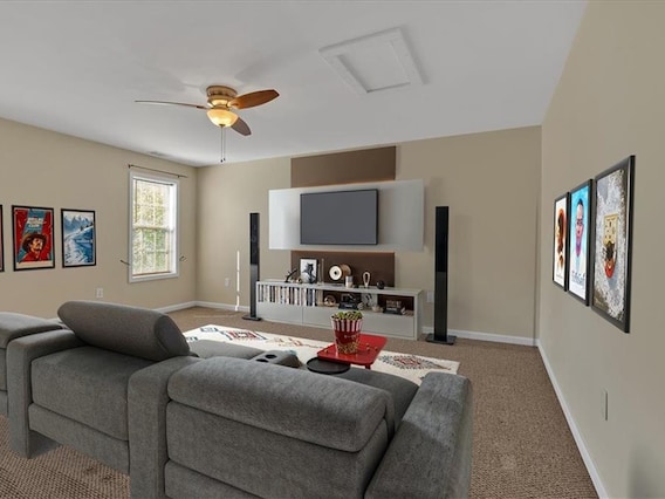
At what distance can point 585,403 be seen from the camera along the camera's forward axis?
211 centimetres

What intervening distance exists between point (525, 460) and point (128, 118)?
451 cm

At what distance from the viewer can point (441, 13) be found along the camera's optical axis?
2.15 metres

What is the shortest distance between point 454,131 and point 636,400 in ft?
11.9

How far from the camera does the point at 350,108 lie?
3.62m

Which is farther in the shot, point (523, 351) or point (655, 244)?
point (523, 351)

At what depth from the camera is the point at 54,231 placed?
4.35 metres

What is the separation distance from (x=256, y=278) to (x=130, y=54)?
355 cm

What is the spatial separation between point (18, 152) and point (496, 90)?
5.02 meters

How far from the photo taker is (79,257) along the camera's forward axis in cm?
463

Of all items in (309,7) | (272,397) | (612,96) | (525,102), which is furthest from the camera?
(525,102)

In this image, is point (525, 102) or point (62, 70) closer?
point (62, 70)

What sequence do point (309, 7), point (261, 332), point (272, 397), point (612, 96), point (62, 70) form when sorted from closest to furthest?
point (272, 397)
point (612, 96)
point (309, 7)
point (62, 70)
point (261, 332)

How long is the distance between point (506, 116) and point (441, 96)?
3.29 ft

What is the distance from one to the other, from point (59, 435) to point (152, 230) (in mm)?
4513

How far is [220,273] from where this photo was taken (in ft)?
20.7

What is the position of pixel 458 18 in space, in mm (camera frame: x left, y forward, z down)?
(-741, 2203, -1369)

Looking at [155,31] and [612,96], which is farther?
[155,31]

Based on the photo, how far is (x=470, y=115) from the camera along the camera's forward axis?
152 inches

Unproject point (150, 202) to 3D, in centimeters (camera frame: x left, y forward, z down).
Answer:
(290, 571, -75)

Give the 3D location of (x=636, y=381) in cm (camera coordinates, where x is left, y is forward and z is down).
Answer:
(-113, 142, 49)

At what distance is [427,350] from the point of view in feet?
13.2

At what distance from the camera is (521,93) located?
3.31 metres
